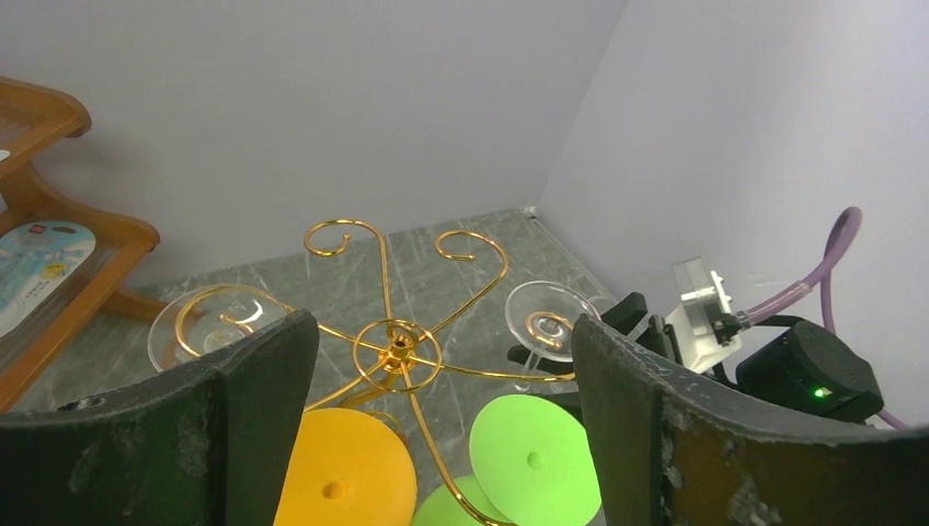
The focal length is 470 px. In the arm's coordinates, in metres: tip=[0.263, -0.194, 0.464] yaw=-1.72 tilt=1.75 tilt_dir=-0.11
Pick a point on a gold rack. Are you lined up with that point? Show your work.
Gold rack: pixel (401, 358)
Where the gripper would land if lowered vertically: (388, 477)
Gap right in the image ≈ 0.001 m
Gap up in the image ≈ 0.086 m
Image right, in the arm's axes = (cos(yaw), sin(yaw)) = (cos(-1.72), sin(-1.72)) = (-0.149, -0.989)
Image up, in the arm's axes = (-sin(yaw), cos(yaw)) = (0.989, -0.149)
Move = gap right × image right + gap up × image up = 0.001 × (-0.149, -0.989) + 0.086 × (0.989, -0.149) = (0.085, -0.014) m
Target = tip + move = (0.263, -0.194) + (0.085, -0.014) = (0.348, -0.208) m
Length of the move = √(0.085² + (-0.014)²) = 0.086 m
Lined up (within 0.02 m)? 0.086 ≥ 0.02, so no
